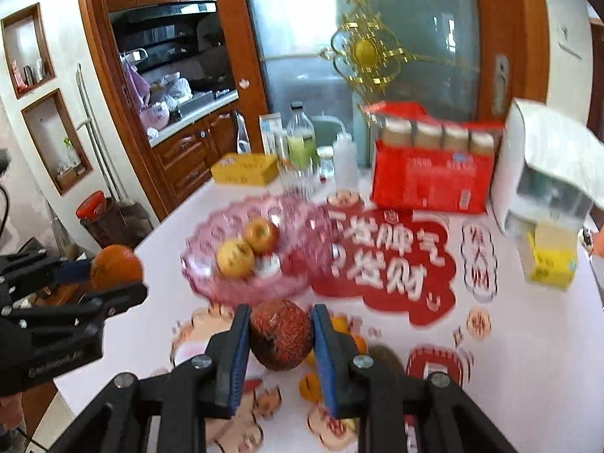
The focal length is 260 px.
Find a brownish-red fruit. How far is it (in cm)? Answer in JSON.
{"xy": [281, 330], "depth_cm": 9.8}
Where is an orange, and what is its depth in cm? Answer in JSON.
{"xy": [115, 266], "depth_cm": 15.6}
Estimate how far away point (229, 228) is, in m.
0.523
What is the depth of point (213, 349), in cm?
8.8
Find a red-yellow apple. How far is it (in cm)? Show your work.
Pixel: (262, 233)
Edges: (250, 221), (273, 248)
Apparent size = sqrt((273 - 250)^2 + (248 - 221)^2) = 35 px
Physical size: about 6.5 cm
Distance = focal length * physical size / apparent size = 260 * 6.5 / 35 = 48.3 cm
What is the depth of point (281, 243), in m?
0.513
